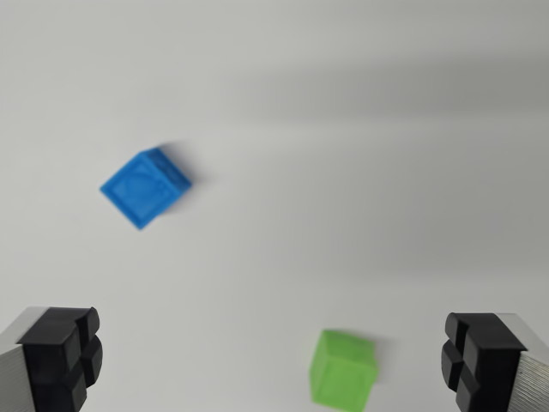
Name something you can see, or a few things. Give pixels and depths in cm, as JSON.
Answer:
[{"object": "plain white tabletop", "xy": [360, 171], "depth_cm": 44.7}, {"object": "green cube", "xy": [343, 372], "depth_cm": 43.4}, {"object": "blue cube", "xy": [144, 188], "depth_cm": 40.6}]

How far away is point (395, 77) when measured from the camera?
42.8cm

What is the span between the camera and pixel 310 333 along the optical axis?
48.5 centimetres

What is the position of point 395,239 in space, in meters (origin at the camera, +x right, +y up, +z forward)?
(0.121, -0.034, 0.461)

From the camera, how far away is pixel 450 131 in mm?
437

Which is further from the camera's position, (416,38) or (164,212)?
(164,212)

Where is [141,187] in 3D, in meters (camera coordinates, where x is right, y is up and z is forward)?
(-0.130, 0.019, 0.406)

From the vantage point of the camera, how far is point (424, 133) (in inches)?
17.25

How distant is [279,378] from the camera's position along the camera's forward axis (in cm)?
49.7

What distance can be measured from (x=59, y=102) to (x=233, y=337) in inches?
12.09

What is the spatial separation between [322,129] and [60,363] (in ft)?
1.24

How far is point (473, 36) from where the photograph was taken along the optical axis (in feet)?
1.37

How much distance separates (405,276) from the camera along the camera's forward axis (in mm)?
469

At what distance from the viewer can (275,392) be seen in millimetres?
501

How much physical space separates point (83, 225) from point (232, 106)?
203mm

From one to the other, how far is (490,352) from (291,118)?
37.0cm
